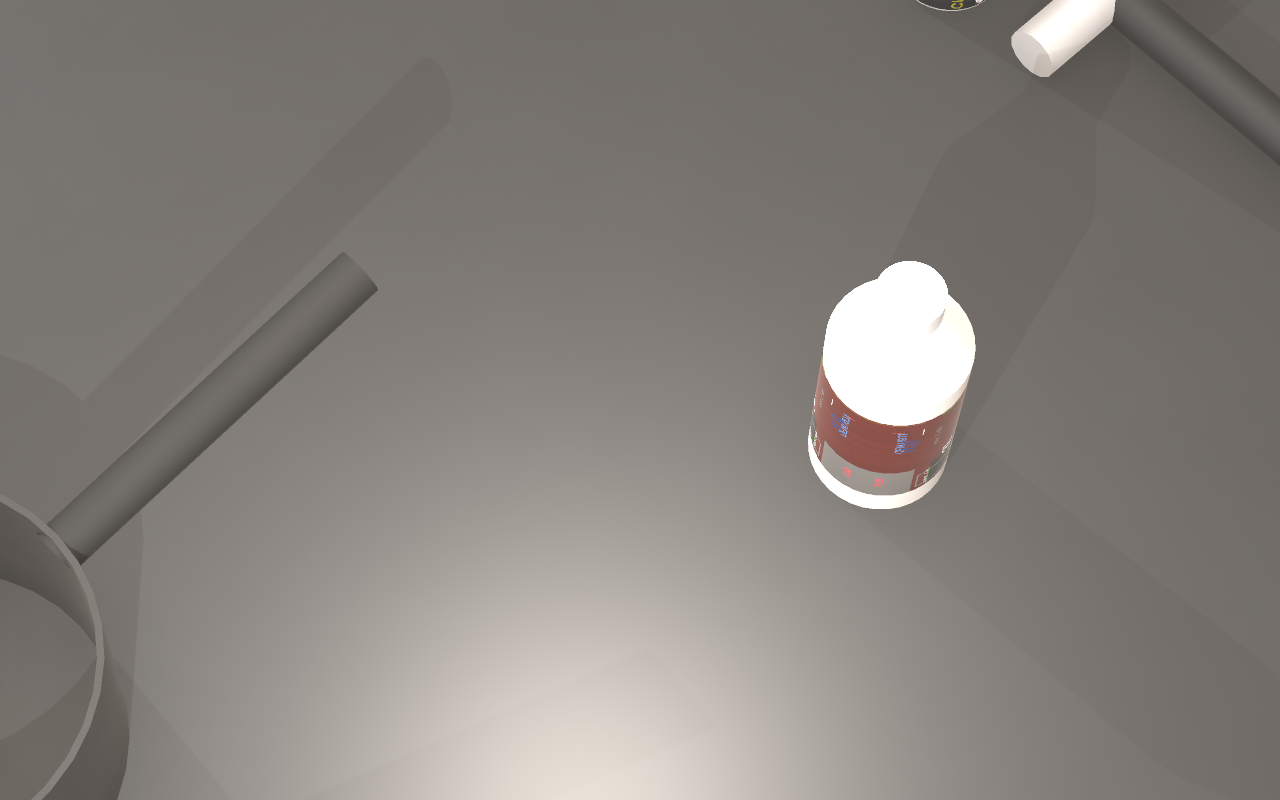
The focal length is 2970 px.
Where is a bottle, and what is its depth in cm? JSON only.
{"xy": [890, 388], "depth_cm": 123.6}
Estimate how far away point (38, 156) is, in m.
1.40
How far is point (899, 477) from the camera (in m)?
1.30
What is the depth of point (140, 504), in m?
1.23
